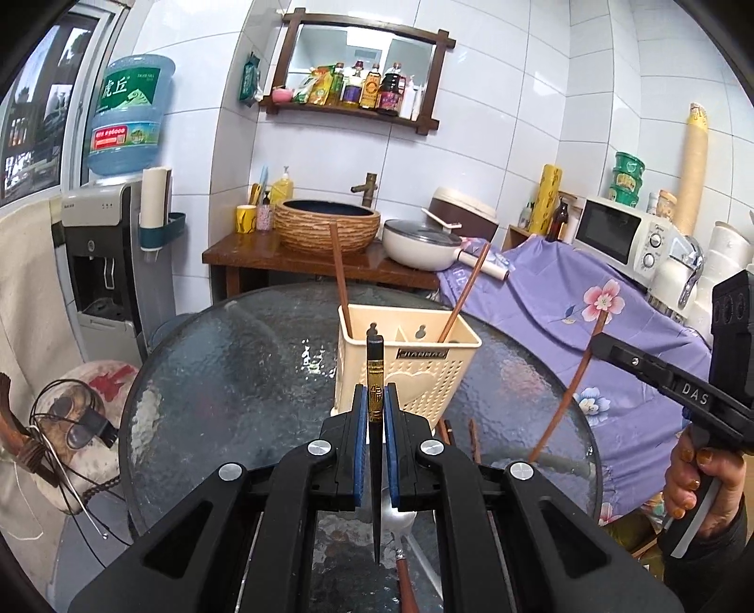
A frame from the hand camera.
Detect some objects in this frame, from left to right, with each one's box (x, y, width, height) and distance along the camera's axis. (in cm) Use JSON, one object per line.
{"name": "yellow cup", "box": [236, 205, 21, 28], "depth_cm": 102.5}
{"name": "brown woven basin", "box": [274, 200, 106, 53], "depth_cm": 85.3}
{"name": "beige plastic utensil holder", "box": [335, 304, 147, 124], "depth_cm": 28.9}
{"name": "metal spoon", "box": [382, 489, 61, 109], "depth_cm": 23.7}

